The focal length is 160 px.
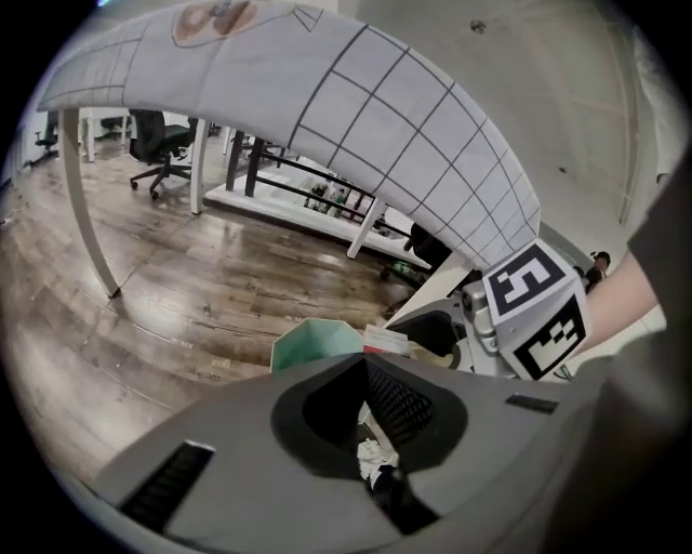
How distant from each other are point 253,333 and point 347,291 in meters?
0.506

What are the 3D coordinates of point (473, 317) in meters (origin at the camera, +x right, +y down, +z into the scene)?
(0.100, 0.039, 0.122)

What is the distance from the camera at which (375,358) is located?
0.097 m

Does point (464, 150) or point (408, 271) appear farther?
point (408, 271)

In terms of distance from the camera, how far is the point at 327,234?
3.690ft

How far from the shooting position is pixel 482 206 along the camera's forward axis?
0.722 feet

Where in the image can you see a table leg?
[81,207]

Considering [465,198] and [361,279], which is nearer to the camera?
[465,198]

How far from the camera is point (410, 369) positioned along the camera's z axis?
7.9 cm

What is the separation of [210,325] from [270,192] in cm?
112.0

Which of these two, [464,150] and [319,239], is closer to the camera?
[464,150]

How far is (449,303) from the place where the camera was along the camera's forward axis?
17.4 cm

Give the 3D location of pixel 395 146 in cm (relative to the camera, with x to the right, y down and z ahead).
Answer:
(4.2, -14.3, 15.5)

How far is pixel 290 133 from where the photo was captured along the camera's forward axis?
0.131 m

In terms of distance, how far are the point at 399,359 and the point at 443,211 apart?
219mm

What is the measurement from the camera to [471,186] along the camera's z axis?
196mm

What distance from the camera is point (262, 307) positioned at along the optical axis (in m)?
0.575

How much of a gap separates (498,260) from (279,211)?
46.25 inches

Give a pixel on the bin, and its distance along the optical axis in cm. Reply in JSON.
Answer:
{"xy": [315, 345], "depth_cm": 41.4}
